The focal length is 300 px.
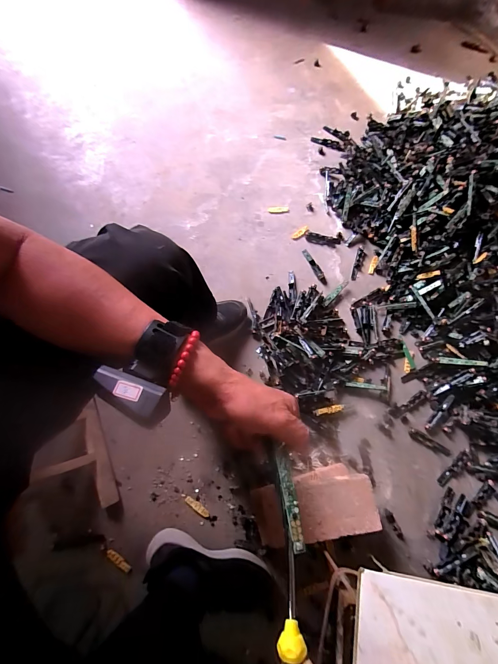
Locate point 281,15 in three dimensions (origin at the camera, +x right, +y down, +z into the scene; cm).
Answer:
(11.5, -113.5, 109.2)

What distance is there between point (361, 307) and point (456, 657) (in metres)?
0.661

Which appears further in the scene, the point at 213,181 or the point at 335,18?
the point at 335,18

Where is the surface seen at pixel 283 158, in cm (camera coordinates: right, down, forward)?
(11.0, -55.7, 97.6)

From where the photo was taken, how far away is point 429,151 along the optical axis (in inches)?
32.18

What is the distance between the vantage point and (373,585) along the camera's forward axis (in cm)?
26.9

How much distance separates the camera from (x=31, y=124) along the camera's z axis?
0.979 metres

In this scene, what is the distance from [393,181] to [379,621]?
0.934 metres

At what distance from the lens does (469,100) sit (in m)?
0.835

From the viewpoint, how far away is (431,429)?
2.390 ft

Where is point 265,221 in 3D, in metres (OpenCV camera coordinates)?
(0.048, -0.326, 0.898)

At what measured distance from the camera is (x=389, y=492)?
2.266 feet

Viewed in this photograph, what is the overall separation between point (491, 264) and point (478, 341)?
190 millimetres

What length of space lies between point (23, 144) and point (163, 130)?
45.1cm

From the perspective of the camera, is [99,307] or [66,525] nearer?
[99,307]

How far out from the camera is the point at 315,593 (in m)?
0.621

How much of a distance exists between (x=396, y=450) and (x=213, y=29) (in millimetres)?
1474

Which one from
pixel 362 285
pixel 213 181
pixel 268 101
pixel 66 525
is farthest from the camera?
pixel 268 101

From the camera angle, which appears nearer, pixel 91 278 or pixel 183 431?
pixel 91 278

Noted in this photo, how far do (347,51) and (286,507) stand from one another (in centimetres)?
142.6

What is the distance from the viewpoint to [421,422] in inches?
28.85

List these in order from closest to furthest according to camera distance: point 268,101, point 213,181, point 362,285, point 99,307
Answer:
point 99,307, point 362,285, point 213,181, point 268,101

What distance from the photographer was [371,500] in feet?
1.984
